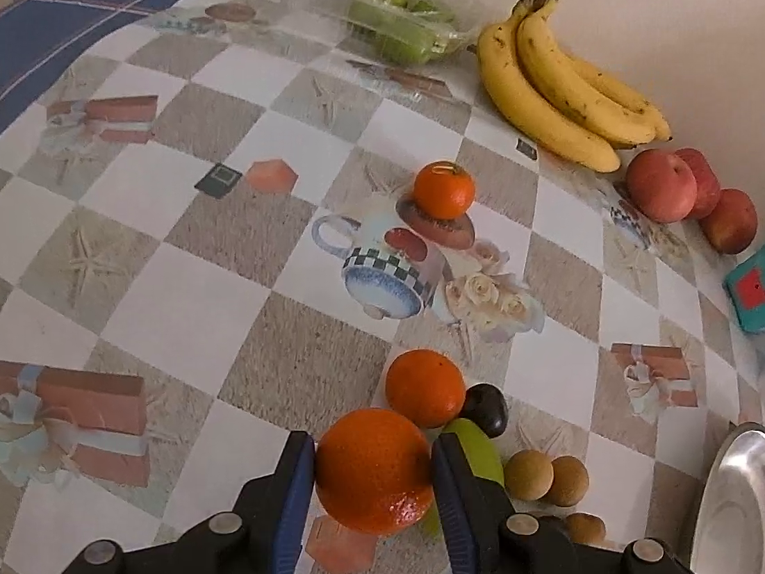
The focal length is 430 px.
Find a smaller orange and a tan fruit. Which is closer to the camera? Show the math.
Smaller orange: pixel (443, 191), depth ~ 23.9 cm
Tan fruit: pixel (570, 477), depth ~ 19.2 cm
Compare the depths: 19.2 < 23.9
Closer: tan fruit
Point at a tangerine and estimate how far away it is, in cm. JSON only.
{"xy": [374, 457], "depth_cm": 11.3}
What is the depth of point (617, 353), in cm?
25.9
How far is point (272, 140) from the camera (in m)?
0.252
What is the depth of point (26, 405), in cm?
15.3
